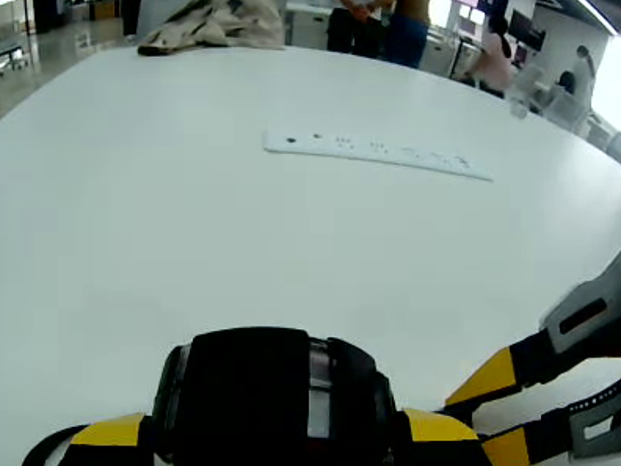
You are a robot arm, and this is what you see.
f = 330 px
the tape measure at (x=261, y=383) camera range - 7.6 centimetres.
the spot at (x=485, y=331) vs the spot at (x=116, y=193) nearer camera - The spot at (x=485, y=331).
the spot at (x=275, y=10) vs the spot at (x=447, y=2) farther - The spot at (x=447, y=2).
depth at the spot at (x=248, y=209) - 26.1 centimetres.
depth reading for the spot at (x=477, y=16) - 272.8 centimetres.
